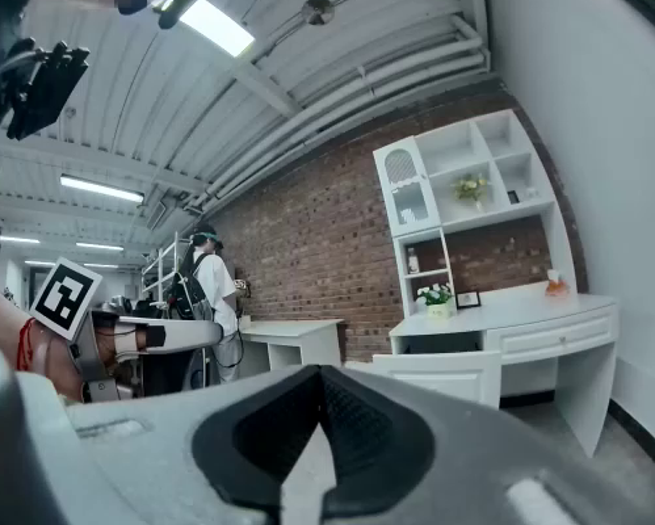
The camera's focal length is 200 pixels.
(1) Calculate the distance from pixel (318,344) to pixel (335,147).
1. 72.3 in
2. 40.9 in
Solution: 1. 72.3 in
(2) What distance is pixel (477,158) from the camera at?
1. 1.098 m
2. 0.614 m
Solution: 1. 1.098 m
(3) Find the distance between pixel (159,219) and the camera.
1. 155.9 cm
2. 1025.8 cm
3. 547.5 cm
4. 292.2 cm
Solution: 4. 292.2 cm
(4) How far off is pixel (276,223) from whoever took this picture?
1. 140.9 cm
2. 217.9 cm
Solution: 2. 217.9 cm
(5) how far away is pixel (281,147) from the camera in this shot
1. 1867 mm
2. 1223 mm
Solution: 1. 1867 mm
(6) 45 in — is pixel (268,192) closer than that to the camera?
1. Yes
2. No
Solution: 2. No
